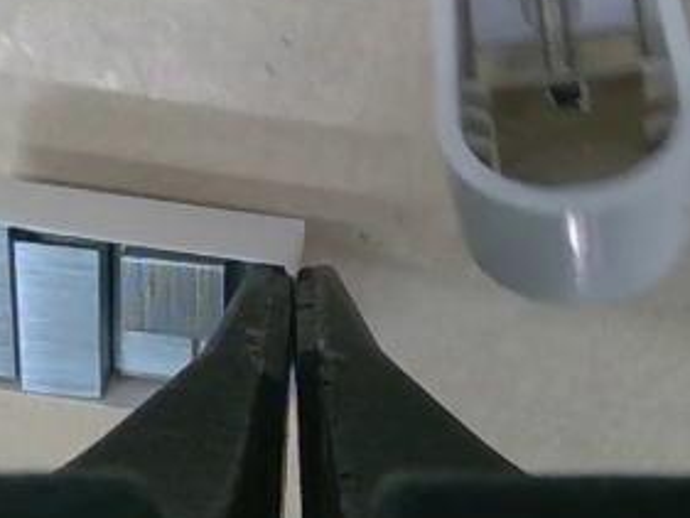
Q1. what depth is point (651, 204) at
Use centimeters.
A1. 8.5 centimeters

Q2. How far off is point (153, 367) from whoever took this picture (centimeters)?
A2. 15.8 centimeters

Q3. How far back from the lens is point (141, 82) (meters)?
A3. 0.161 meters

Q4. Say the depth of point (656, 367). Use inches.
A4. 6.8 inches

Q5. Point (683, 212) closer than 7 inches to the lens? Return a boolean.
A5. true

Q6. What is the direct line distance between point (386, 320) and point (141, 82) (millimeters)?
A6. 55 millimeters

